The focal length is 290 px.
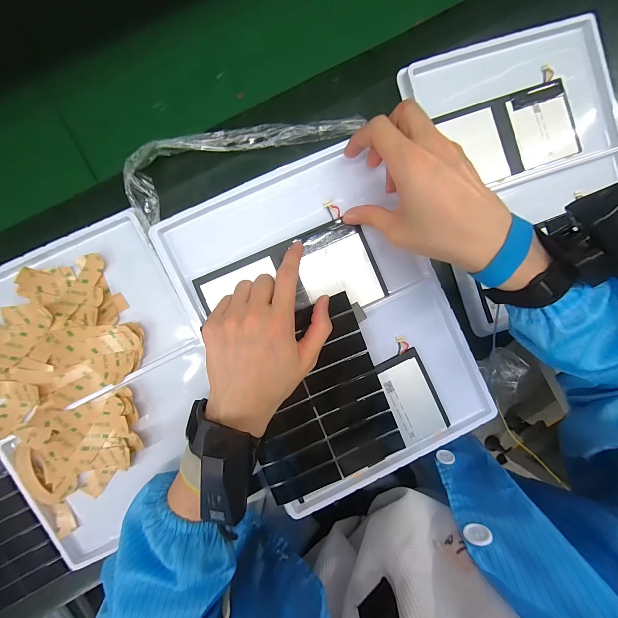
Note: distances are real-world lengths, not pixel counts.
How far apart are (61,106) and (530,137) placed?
1.758 ft

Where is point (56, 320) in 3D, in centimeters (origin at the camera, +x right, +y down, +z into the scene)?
(-26.1, 1.2, 29.9)

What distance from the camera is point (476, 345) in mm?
360

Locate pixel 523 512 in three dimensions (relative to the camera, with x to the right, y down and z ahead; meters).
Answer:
(0.174, 0.165, 0.234)

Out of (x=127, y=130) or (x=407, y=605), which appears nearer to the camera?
(x=407, y=605)

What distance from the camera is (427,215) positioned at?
0.218 m

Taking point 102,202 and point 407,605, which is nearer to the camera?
point 407,605

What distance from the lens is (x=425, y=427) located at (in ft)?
0.988

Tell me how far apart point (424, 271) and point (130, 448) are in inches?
14.12

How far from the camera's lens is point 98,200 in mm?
328

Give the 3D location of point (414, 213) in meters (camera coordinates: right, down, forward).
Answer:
(0.082, -0.074, 0.223)

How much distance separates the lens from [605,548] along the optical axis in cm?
21.1

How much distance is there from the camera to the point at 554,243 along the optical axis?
0.210 metres

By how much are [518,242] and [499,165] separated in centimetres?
20.2

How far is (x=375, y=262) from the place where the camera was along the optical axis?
0.296 meters

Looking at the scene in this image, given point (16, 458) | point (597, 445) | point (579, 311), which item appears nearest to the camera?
point (579, 311)

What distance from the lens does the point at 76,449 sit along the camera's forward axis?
303 mm

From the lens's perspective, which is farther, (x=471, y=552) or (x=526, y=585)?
(x=471, y=552)

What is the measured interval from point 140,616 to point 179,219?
32.8 centimetres

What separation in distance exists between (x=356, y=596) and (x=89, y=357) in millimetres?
330

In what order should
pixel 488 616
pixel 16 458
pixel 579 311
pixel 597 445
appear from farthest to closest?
pixel 16 458 > pixel 597 445 > pixel 579 311 > pixel 488 616

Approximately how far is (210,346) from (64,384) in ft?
0.599

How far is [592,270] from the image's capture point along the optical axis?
0.199 m
